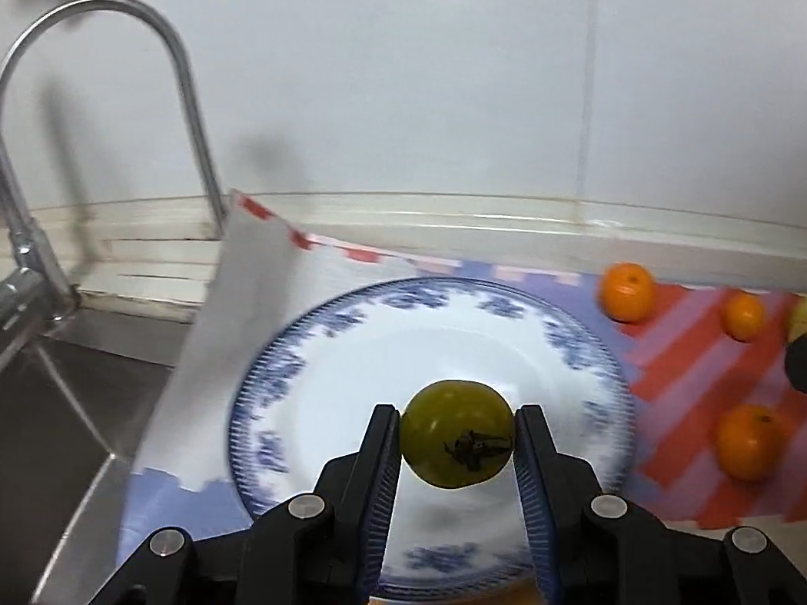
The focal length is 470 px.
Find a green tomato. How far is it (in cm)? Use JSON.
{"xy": [457, 440], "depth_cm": 10.9}
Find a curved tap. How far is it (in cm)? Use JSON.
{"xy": [104, 3], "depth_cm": 15.3}
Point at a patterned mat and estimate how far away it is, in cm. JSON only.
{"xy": [669, 453], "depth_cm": 22.6}
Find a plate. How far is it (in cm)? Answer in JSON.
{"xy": [323, 369], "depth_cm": 27.7}
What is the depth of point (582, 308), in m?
0.320
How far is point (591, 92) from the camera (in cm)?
27.6
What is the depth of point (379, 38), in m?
0.274
